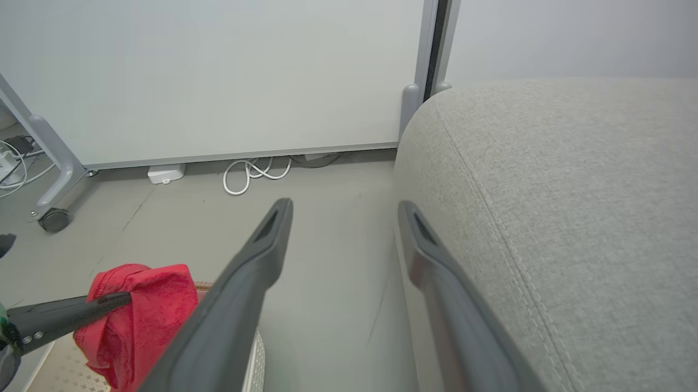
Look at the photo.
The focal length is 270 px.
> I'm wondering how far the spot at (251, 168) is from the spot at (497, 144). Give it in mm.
About 707mm.
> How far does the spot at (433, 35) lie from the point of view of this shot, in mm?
About 566mm.
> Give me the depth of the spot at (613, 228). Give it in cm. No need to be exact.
About 16cm.
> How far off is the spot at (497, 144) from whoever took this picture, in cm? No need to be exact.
About 25cm.
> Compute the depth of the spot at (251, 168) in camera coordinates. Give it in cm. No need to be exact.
About 81cm.
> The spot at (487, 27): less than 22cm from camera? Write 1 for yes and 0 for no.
0
